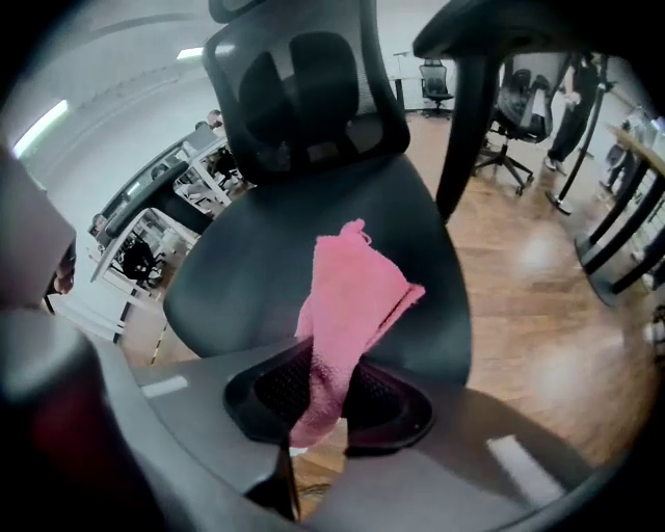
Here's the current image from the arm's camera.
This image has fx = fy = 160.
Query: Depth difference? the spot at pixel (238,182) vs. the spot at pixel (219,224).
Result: 171.6 centimetres
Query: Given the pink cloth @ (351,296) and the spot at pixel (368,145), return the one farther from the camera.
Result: the spot at pixel (368,145)
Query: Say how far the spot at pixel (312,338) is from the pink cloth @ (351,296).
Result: 3.7 centimetres
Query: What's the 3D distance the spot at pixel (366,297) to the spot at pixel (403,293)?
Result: 2.5 centimetres
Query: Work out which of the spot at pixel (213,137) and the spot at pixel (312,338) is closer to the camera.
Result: the spot at pixel (312,338)
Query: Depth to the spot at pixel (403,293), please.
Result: 9.3 centimetres
